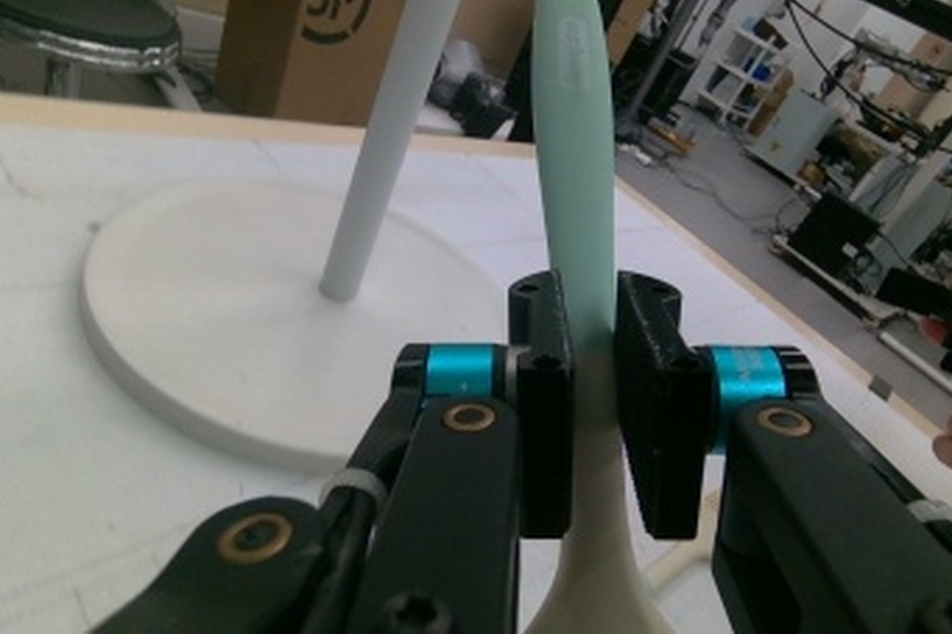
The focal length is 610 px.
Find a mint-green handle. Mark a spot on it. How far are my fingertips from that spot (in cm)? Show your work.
Where the fingertips would meet: pixel (582, 338), depth ≈ 11.4 cm
Mint-green handle: pixel (568, 68), depth ≈ 12.6 cm
Forward = object depth - fingertip depth = 12.6 - 11.4 = 1.2 cm
Right of the fingertips ≈ -0.2 cm
Down from the fingertips ≈ -5.5 cm
Straight-line distance = sqrt(forward^2 + right^2 + down^2) = sqrt(1.2^2 + (-0.2)^2 + (-5.5)^2) = 5.6 cm
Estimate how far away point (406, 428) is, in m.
0.074
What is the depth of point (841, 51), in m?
4.424
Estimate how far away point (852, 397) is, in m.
0.517
